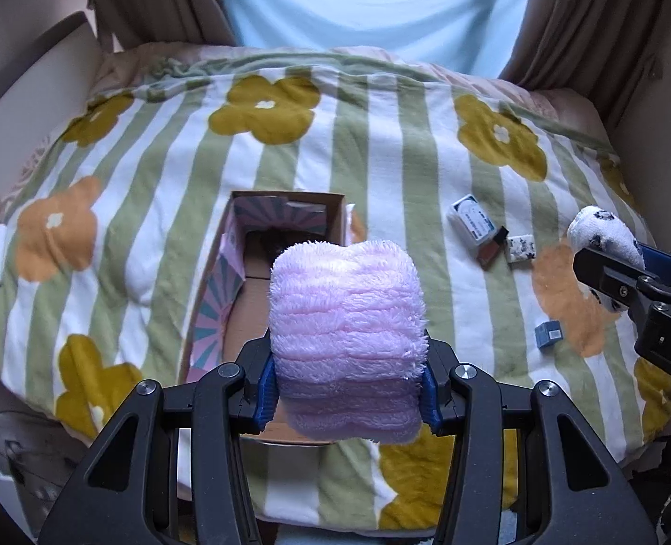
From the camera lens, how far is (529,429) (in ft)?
0.21

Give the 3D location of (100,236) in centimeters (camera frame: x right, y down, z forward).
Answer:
(-41.5, -5.9, 38.1)

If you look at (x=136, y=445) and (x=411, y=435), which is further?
(x=411, y=435)

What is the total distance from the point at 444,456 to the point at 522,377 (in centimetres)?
17.5

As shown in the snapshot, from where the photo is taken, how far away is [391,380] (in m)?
0.09

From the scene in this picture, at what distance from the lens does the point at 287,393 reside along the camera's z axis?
3.64 inches

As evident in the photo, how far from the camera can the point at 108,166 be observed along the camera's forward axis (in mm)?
458

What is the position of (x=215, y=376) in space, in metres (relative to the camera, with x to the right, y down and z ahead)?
(-0.037, 0.032, 0.079)

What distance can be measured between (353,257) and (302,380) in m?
0.05

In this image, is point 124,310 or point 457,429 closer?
point 457,429

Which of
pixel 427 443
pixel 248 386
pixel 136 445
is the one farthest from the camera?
pixel 427 443

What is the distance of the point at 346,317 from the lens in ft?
0.30

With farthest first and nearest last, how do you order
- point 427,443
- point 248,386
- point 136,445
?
point 427,443, point 248,386, point 136,445

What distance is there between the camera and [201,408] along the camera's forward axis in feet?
0.21

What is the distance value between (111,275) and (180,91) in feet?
1.68

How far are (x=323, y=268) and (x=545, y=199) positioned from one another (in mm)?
640

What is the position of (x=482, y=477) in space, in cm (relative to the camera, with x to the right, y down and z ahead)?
(3.1, 4.5, 4.5)

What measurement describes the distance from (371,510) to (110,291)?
1.614 ft

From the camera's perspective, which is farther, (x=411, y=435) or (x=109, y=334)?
(x=109, y=334)

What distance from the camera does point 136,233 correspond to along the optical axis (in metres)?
0.40

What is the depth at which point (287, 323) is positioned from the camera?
93 mm

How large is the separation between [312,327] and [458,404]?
0.05 m

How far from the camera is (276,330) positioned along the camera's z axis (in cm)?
9.4
